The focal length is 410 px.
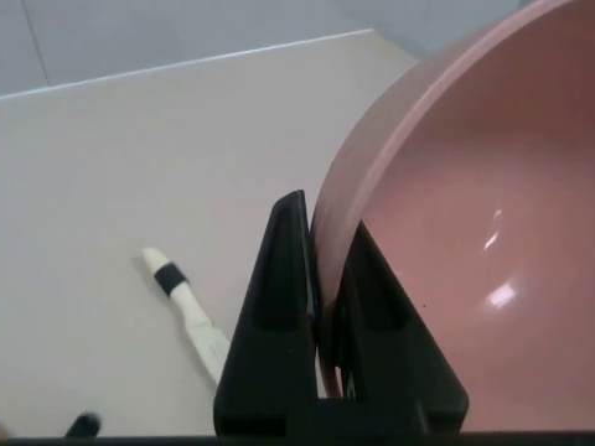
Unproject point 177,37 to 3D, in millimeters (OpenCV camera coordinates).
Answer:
(-188, -290, 631)

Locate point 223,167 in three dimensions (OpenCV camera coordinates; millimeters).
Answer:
(-95, -70, 515)

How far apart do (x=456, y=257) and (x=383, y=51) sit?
77.8 centimetres

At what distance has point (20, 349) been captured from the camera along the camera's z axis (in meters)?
0.32

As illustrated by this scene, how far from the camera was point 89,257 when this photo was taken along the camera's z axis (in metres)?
0.39

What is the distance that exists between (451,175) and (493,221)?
3.0 cm

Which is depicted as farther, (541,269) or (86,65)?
(86,65)

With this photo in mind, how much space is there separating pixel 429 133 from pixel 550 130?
5.1 cm

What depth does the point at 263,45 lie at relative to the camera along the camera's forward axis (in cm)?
73.8

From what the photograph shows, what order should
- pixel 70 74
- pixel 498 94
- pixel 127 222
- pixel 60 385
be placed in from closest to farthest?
1. pixel 498 94
2. pixel 60 385
3. pixel 127 222
4. pixel 70 74

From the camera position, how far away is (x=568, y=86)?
140mm

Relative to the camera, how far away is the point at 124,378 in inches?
12.58

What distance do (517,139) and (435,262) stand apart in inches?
2.17

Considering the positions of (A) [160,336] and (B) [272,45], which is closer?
(A) [160,336]

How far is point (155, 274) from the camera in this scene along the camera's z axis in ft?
1.22

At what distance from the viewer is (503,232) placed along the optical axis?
0.17 metres

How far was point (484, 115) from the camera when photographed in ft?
0.47
